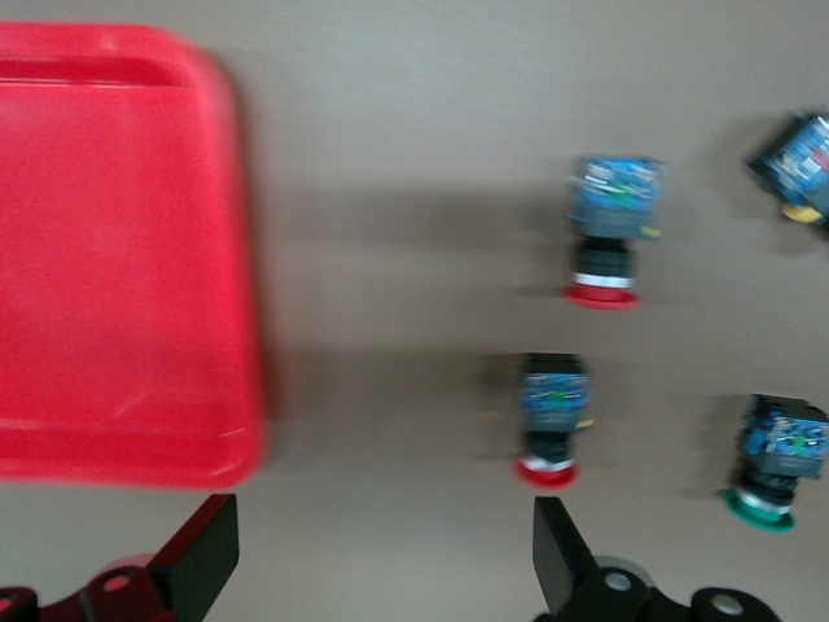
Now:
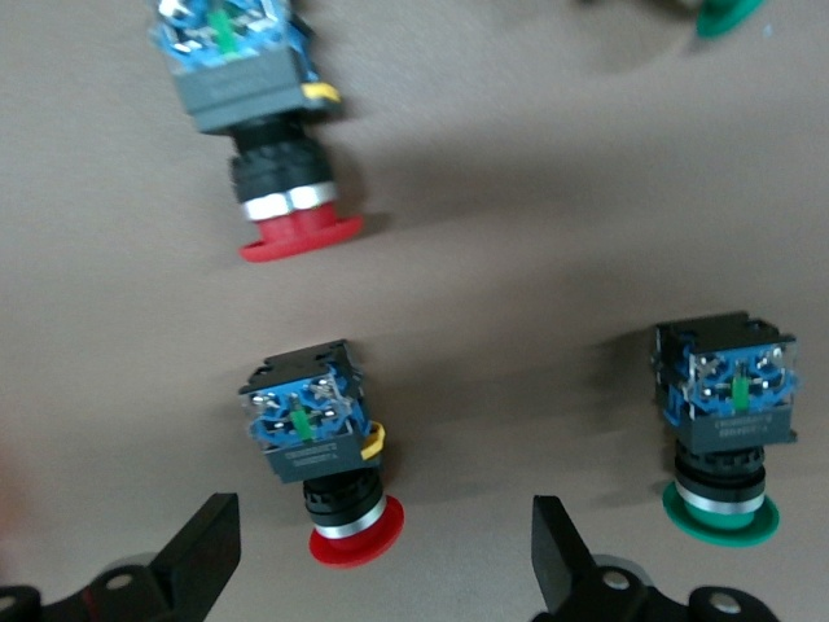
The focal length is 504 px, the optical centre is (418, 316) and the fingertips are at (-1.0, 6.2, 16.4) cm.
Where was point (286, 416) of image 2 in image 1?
[549, 392]
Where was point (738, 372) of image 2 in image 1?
[801, 432]
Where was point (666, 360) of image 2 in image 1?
[758, 416]
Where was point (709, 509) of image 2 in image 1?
[754, 507]
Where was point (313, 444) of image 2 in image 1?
[555, 411]
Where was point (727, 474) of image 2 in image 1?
[776, 488]
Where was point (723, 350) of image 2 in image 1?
[797, 418]
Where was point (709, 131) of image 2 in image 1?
[819, 299]
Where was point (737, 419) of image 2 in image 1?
[792, 458]
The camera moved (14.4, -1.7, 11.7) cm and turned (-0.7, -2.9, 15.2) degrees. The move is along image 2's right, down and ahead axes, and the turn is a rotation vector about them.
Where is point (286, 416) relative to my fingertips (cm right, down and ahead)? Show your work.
In image 1: (549, 392)
Lens distortion: small
With the camera's turn undone = (549, 392) rotated by (0.7, 2.9, -15.2) degrees = (591, 346)
Parallax in x = 591 - 286 = 305 px
Pixels from centre = 591 - 418 = 173 px
Depth = (focal length * move right - pixels from centre * move ahead) / parallax = (504 * 14.4 - 173 * 11.7) / 305 = (7257.6 - 2024.1) / 305 = 5233.5 / 305 = 17.2 cm
Right of the camera = (x - centre x) * depth / focal length = (286 - 418) * 17.2 / 504 = -4.5 cm
Down from the camera = (y - centre y) * depth / focal length = (416 - 316) * 17.2 / 504 = 3.4 cm
Offset = (right, down, depth) - fingertips = (-4.5, 3.4, 17.2) - (-1.0, 6.2, 16.4) = (-3.5, -2.8, 0.8) cm
Is that point where the fingertips would close? no
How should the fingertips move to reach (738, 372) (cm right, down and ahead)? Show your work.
In image 1: (801, 432)
Lens distortion: small
With the camera's turn undone = (801, 432) rotated by (0.7, 2.9, -15.2) degrees = (859, 318)
Parallax in x = 859 - 738 = 121 px
Pixels from centre = 859 - 418 = 441 px
Depth = (focal length * move right - pixels from centre * move ahead) / parallax = (504 * 14.4 - 441 * 11.7) / 121 = (7257.6 - 5159.7) / 121 = 2097.9 / 121 = 17.3 cm
Right of the camera ~ 11.1 cm
Down from the camera ~ 2.0 cm
Offset = (right, down, depth) - fingertips = (11.1, 2.0, 17.3) - (-1.0, 6.2, 16.4) = (12.1, -4.2, 0.9) cm
Is that point where the fingertips would close? no
